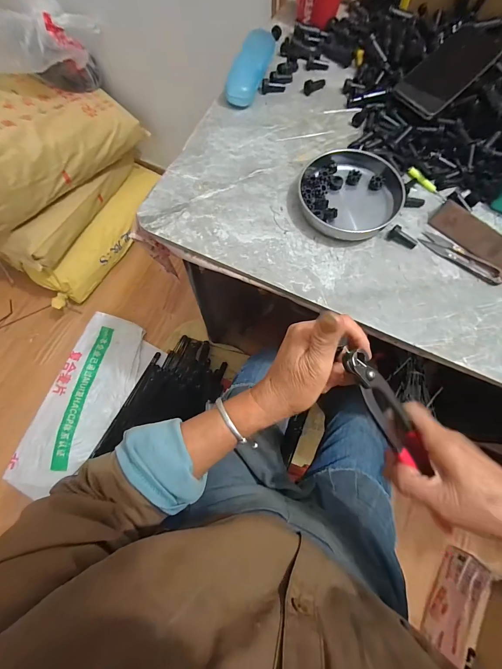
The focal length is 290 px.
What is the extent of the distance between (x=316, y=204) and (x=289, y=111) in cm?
18.8

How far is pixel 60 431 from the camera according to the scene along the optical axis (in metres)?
1.021

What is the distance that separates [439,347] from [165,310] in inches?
40.16

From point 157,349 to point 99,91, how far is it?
2.963 ft

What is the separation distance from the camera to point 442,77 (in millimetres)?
650

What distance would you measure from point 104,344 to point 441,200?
3.707 ft

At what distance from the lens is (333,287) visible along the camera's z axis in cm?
38.7

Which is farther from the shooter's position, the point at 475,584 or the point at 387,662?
the point at 475,584

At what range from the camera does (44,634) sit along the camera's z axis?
12.4cm

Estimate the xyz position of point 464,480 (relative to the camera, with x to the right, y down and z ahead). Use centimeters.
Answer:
(17.0, 11.6, 23.5)

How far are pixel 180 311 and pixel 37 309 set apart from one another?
585 millimetres

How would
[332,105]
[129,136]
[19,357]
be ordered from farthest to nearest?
1. [19,357]
2. [129,136]
3. [332,105]

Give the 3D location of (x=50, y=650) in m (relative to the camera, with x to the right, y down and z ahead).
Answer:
(-0.083, 0.130, 0.121)

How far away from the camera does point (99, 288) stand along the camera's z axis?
3.933ft

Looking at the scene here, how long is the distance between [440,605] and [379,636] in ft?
3.494

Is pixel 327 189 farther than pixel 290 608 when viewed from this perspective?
Yes

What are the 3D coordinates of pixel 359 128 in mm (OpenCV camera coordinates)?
(173, -330, 472)

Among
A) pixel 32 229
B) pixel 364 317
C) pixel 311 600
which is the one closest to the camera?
pixel 311 600

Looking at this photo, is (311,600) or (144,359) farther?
(144,359)

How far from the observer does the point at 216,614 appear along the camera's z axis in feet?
0.622

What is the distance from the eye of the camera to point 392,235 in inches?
16.16

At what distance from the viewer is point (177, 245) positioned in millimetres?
401

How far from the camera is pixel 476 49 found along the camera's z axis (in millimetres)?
594
